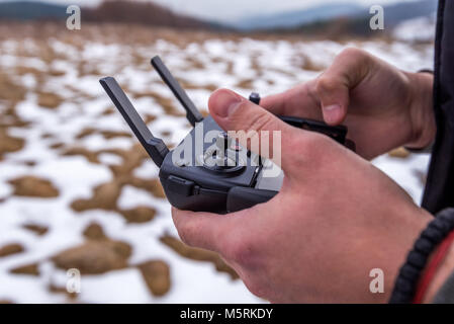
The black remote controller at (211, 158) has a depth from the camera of 14.0 in.
